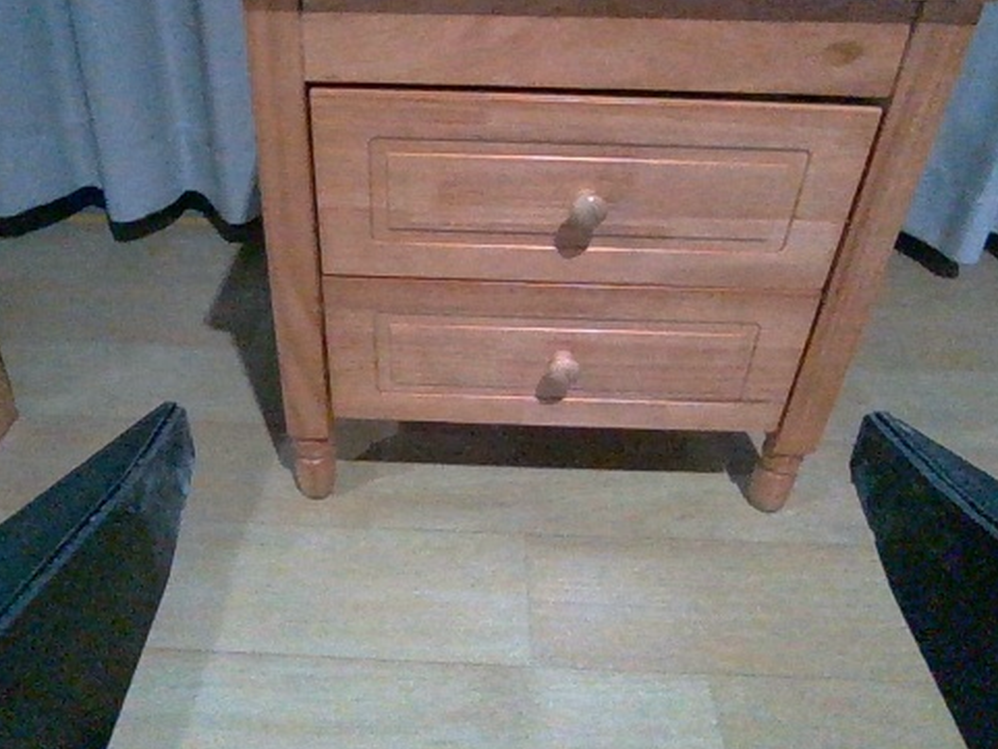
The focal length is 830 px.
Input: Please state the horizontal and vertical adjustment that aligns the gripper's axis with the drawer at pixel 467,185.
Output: Move 7 mm right and 156 mm down.
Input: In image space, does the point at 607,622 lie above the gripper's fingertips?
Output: No.
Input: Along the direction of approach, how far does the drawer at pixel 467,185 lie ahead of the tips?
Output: The drawer at pixel 467,185: 419 mm.
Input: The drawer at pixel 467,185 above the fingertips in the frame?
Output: Yes.
